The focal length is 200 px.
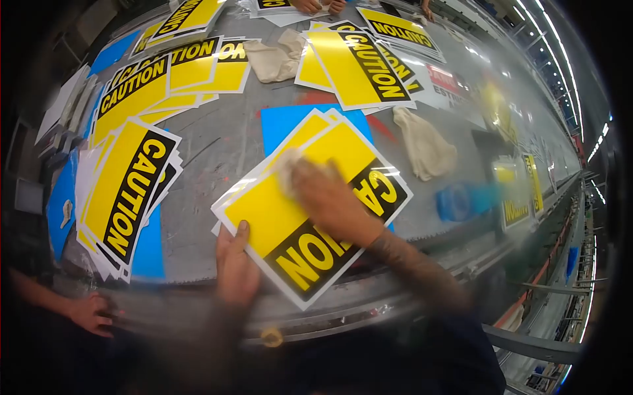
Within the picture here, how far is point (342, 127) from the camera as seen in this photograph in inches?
17.06

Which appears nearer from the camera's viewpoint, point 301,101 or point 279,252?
point 279,252

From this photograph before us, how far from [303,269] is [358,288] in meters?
0.124

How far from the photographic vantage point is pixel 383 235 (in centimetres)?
33.5

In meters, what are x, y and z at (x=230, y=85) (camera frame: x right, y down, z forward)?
(-0.200, -0.285, 0.421)

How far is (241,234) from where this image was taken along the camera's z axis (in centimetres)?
32.9

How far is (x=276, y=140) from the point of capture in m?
0.416

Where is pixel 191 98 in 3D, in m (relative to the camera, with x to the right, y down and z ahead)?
(-0.301, -0.255, 0.400)

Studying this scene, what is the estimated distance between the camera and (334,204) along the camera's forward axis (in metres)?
0.345

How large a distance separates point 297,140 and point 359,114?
0.572 feet

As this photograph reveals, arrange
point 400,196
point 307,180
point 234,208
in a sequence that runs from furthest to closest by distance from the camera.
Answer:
point 400,196 > point 307,180 > point 234,208

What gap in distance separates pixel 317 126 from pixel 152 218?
424 mm

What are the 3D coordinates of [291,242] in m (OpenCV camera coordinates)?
(-0.035, 0.081, 0.368)

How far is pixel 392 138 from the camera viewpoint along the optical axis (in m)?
0.458

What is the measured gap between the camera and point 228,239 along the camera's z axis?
12.83 inches

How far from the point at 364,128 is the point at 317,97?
0.440 feet

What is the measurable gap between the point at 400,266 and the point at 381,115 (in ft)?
1.209

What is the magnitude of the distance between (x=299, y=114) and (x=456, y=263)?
1.809 ft

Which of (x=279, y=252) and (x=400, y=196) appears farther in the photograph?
(x=400, y=196)

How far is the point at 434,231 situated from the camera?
43.1 cm

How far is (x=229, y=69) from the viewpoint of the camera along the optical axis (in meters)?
0.427

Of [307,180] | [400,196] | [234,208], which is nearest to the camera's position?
[234,208]
